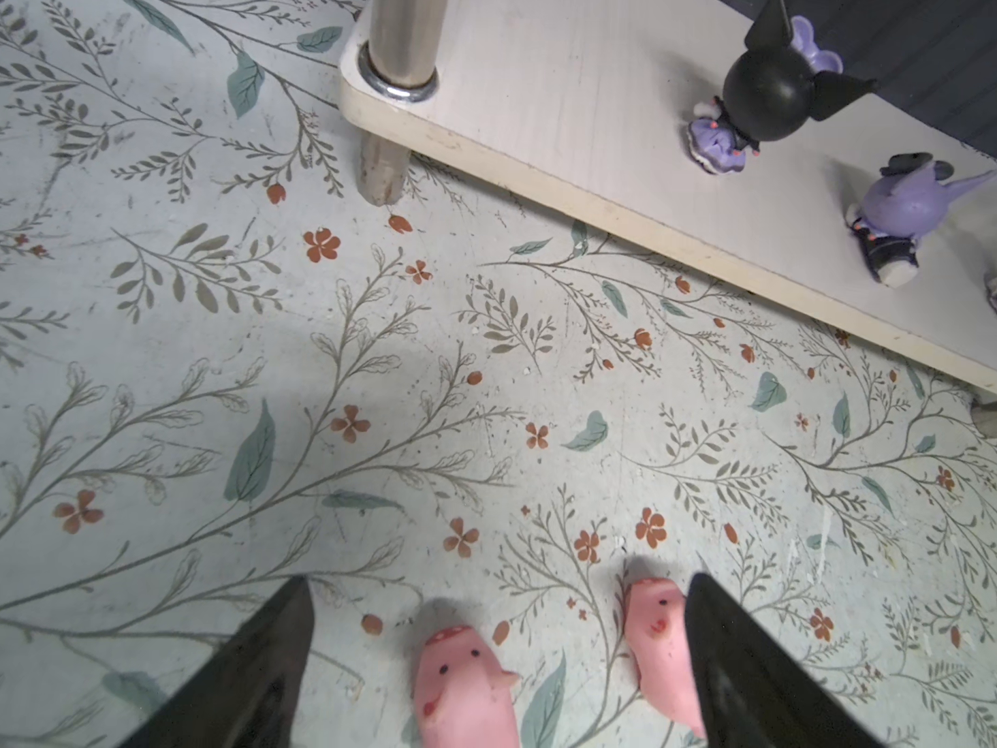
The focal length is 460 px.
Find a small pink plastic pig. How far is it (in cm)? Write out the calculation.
Location: (464, 684)
Opposite edges: (415, 687), (511, 687)
Span in the image = 511 - 415 = 96 px
Actual span: about 3.1 cm
Depth = focal length * actual span / span in the image = 460 * 3.1 / 96 = 14.9 cm
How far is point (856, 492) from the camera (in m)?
0.272
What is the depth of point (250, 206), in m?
0.206
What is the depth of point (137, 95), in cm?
20.6
